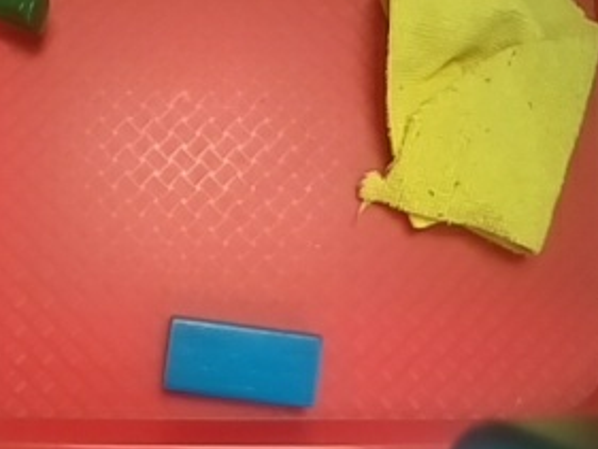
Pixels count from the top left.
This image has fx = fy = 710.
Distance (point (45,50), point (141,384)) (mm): 146
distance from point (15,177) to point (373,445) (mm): 181
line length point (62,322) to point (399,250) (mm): 143
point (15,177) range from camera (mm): 280
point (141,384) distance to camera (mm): 276
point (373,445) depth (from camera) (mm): 278
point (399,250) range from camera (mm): 304
